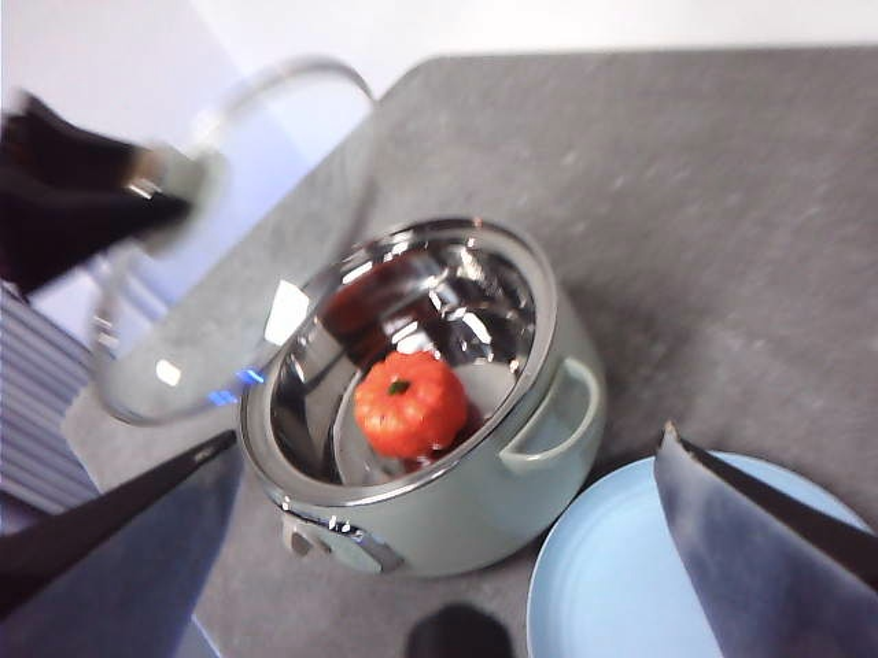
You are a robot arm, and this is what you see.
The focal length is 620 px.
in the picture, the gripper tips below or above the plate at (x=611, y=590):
above
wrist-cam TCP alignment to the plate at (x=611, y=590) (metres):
0.100 to the right / 0.219 down
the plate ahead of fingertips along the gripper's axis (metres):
0.184
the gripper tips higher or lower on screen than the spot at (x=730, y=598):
higher
